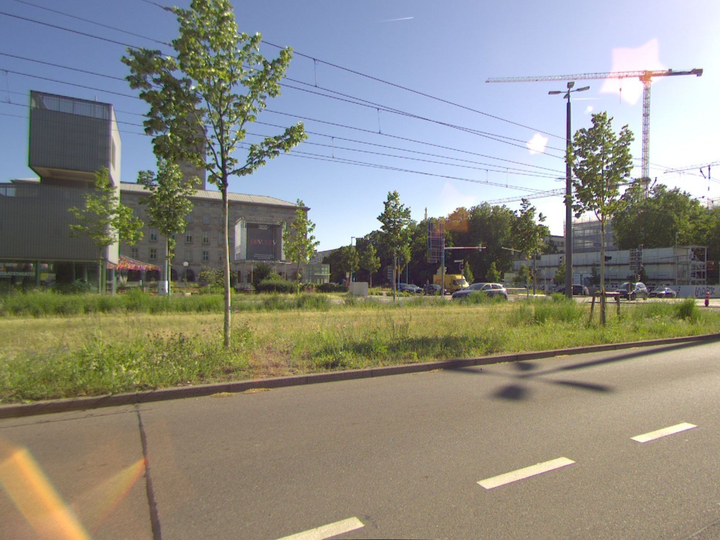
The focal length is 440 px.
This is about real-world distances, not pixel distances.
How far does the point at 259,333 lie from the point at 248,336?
5.99 ft

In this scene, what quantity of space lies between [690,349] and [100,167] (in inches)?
1403

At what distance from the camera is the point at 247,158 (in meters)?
7.46

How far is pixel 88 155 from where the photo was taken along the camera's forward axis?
1267 inches

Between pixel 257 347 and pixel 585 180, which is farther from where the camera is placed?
pixel 585 180

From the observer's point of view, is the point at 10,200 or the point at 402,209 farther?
the point at 10,200

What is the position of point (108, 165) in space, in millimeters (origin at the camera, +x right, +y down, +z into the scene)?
(-17994, -7196, 32835)

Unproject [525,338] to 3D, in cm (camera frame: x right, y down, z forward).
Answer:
(352, 139, 922)

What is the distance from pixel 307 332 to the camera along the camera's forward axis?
9.46 meters

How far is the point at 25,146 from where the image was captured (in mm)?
30603

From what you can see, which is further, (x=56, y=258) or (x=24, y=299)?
(x=56, y=258)

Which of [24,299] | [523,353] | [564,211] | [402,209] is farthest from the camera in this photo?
[564,211]

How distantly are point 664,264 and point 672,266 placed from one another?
4.74 feet

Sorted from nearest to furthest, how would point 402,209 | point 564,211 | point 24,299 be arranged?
point 24,299
point 402,209
point 564,211

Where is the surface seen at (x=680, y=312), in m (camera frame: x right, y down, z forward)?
(10.39, 1.32, 13.84)

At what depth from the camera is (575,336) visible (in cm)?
932

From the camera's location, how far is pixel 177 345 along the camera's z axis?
6.43 metres

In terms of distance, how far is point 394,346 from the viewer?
8024mm

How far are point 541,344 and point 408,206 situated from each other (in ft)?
46.6

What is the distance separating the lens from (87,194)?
28.5 metres

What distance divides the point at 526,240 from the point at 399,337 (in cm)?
2072

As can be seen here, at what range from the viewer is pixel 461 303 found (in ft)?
67.2

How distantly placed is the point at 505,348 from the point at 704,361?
11.6 ft
